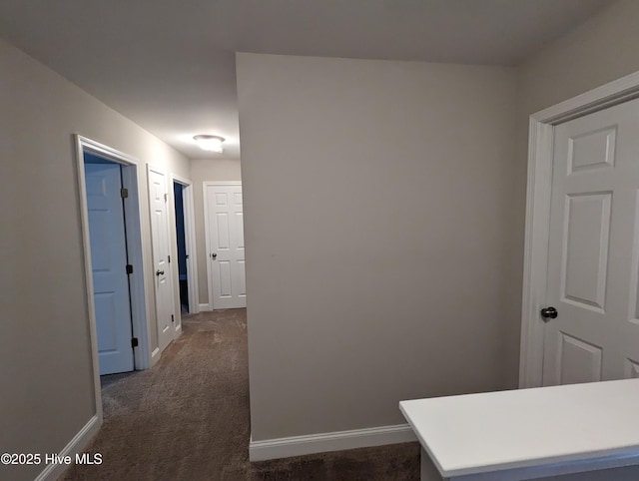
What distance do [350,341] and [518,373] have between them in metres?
1.10

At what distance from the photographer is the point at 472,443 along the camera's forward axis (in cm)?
75

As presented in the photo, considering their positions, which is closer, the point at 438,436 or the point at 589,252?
the point at 438,436

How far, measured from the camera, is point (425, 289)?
201 cm

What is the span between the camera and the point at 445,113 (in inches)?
76.3

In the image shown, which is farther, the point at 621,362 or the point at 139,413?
the point at 139,413

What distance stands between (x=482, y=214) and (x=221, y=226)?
3908 millimetres

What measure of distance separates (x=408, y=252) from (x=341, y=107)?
3.18ft

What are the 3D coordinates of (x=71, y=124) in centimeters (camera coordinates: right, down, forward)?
(-160, -75, 203)

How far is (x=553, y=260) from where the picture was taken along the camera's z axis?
1.81m

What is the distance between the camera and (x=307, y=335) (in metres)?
1.93

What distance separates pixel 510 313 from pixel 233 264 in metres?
3.96

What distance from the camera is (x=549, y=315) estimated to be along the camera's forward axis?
182 centimetres

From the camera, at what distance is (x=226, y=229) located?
4.96m

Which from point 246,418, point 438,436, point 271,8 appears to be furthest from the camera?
point 246,418

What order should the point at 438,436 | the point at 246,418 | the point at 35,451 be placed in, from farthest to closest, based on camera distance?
the point at 246,418, the point at 35,451, the point at 438,436

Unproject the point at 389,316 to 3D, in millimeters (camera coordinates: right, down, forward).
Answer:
(444, 482, 1992)

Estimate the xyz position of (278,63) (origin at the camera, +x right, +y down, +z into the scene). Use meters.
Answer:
(-0.23, -0.99, 1.77)

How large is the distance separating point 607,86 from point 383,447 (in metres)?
2.27

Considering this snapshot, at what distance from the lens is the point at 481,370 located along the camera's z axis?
6.91ft

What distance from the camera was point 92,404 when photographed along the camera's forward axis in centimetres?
218

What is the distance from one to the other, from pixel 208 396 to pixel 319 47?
8.75 ft

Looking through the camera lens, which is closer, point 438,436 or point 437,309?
point 438,436
